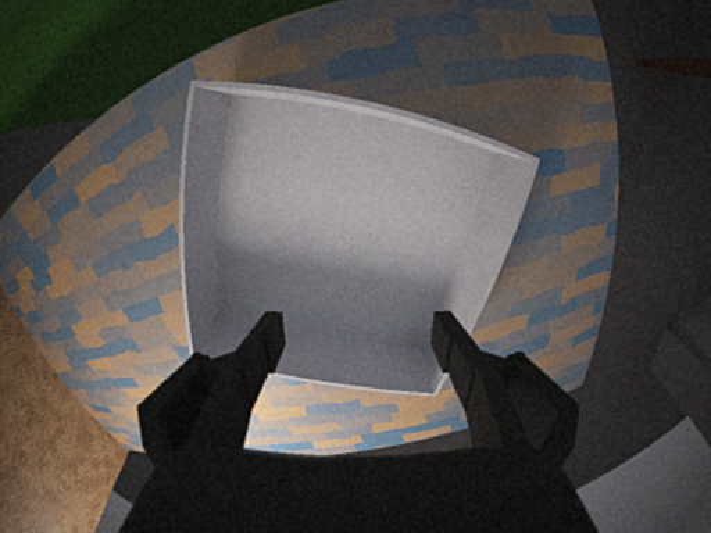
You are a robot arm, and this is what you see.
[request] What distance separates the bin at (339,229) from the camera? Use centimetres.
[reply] 32cm.
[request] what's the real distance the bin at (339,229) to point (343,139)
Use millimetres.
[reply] 95mm.
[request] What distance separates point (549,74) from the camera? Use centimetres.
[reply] 24cm.
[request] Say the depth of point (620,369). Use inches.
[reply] 54in.
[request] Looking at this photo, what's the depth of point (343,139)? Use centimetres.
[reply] 28cm.
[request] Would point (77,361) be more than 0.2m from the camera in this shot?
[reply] Yes.
